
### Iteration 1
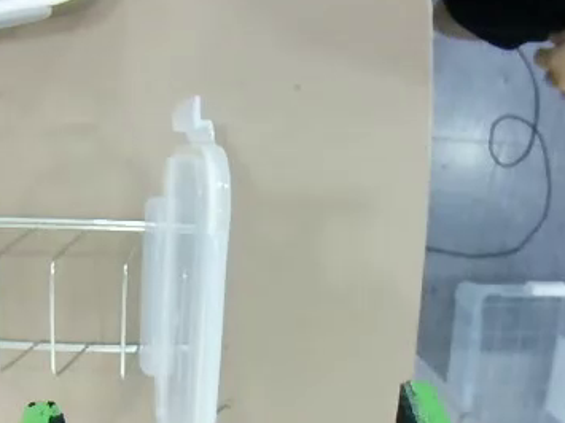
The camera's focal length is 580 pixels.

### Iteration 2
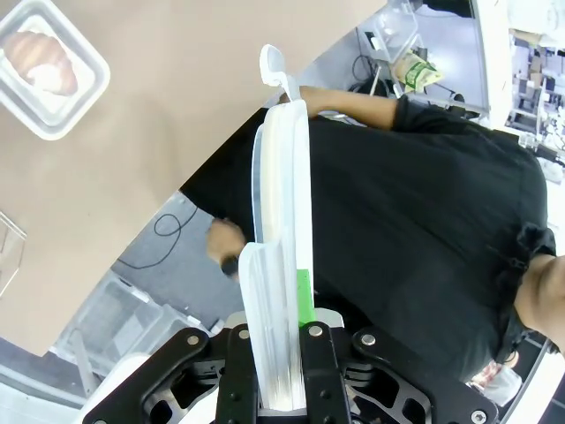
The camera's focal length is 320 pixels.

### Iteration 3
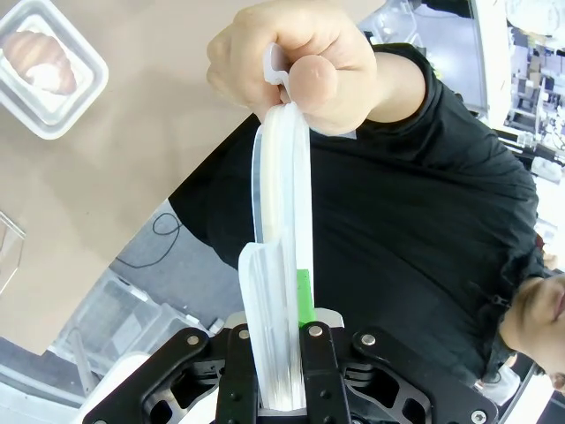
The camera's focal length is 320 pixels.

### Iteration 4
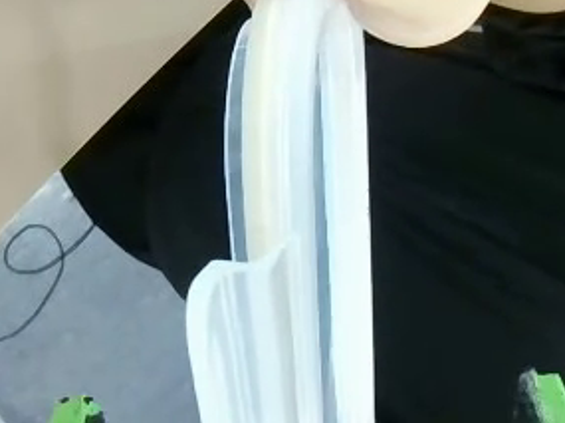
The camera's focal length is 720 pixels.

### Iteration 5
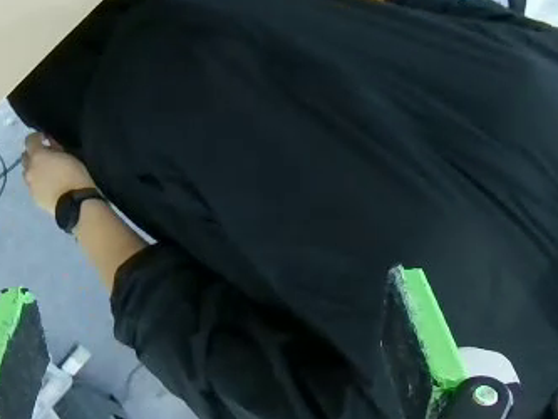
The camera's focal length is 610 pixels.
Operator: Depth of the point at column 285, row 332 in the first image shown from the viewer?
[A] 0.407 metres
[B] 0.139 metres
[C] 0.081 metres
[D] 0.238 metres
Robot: [A]
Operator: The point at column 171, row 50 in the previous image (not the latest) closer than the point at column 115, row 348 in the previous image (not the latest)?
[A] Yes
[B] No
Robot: [A]
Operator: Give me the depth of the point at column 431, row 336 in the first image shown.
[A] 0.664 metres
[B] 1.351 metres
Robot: [B]
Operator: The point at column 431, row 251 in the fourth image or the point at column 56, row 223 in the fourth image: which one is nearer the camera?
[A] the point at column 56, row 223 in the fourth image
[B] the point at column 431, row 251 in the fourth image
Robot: [B]
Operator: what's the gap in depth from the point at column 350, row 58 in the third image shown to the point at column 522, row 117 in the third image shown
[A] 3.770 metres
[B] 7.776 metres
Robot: [A]
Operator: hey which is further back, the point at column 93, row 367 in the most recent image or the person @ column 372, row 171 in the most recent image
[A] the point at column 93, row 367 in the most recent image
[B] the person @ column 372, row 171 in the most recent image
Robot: [A]
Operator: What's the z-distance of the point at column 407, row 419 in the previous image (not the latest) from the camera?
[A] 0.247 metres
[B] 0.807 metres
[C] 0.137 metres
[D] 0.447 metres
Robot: [D]
